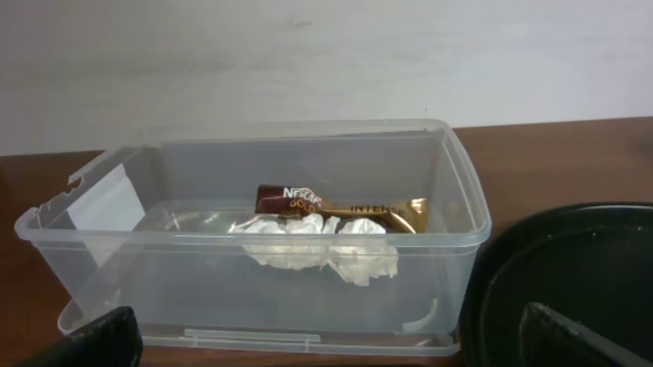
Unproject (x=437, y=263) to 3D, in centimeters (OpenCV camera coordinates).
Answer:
(6.7, 4.8, 23.4)

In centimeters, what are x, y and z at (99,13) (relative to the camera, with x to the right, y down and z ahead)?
(-31.6, -23.6, 54.4)

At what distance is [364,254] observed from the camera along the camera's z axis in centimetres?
23.4

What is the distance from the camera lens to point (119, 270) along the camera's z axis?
26.5cm

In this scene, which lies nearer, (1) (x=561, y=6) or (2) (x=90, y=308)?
(2) (x=90, y=308)

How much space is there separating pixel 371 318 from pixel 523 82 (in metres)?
0.480

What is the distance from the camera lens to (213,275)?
0.257 m

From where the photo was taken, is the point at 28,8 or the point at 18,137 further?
the point at 18,137

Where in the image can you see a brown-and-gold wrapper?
(343, 205)

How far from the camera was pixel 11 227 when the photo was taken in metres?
0.464

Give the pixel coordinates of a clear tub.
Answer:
[127, 284]

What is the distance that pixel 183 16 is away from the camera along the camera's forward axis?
21.45 inches

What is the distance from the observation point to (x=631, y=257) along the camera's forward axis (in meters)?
0.337

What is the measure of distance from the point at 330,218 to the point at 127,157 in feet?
0.688

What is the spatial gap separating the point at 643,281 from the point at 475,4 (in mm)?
399

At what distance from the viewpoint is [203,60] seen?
0.575 meters

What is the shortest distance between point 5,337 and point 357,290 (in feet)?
0.963

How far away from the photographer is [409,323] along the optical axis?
280 millimetres

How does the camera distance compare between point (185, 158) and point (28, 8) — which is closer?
point (185, 158)
